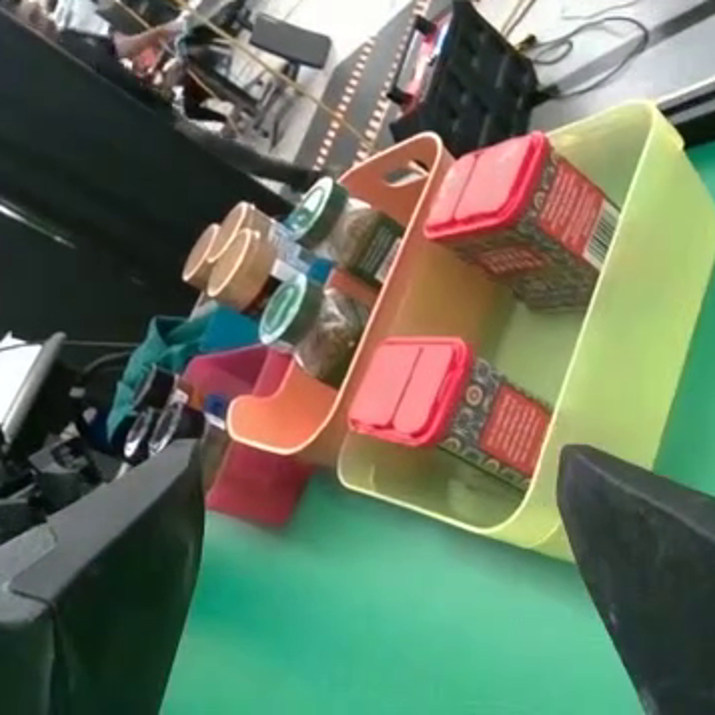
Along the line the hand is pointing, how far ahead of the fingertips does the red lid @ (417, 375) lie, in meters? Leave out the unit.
0.159
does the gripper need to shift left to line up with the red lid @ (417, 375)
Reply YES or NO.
NO
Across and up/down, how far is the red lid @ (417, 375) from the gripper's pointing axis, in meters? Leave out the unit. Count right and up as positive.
0.028, -0.047
